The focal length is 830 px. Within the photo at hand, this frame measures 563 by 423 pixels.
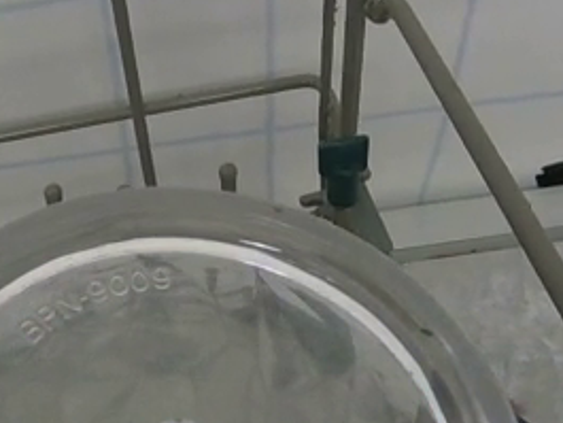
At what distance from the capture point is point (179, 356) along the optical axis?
9.6cm

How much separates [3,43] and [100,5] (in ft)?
0.127

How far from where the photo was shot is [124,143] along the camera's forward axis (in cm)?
32.9

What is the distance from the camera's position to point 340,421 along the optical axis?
9.4cm

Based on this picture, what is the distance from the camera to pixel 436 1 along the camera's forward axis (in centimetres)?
31.1

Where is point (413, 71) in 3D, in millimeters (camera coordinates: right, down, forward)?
(51, -55, 335)

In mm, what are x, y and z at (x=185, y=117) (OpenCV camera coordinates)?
(-38, -37, 324)

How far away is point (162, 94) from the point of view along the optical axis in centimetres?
31.8

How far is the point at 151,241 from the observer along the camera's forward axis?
0.312 ft

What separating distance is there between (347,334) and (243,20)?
222 millimetres

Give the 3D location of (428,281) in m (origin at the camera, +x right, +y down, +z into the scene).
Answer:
(0.056, 0.027, 0.341)

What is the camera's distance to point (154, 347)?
0.096 meters

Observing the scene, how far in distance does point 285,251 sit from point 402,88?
25.4 cm

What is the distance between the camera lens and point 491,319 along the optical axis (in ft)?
1.082

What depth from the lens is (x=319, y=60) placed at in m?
0.320
